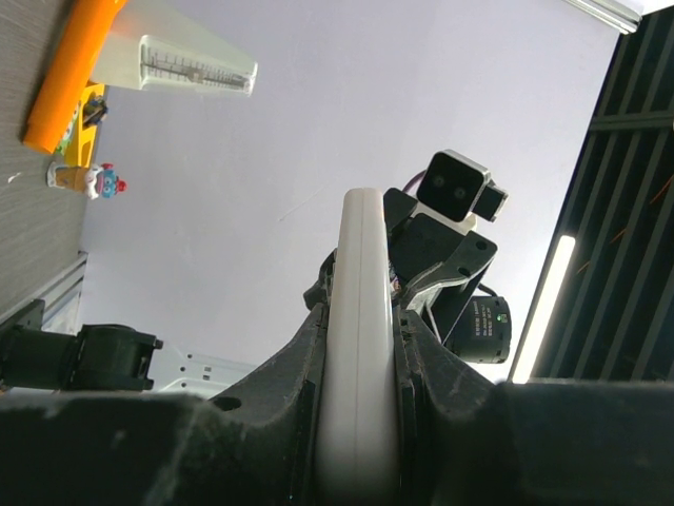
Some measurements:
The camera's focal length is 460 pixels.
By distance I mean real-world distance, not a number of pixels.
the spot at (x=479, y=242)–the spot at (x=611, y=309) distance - 227.9 centimetres
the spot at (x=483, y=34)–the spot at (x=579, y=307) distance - 188.5 centimetres
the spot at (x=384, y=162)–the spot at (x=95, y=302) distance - 58.0 centimetres
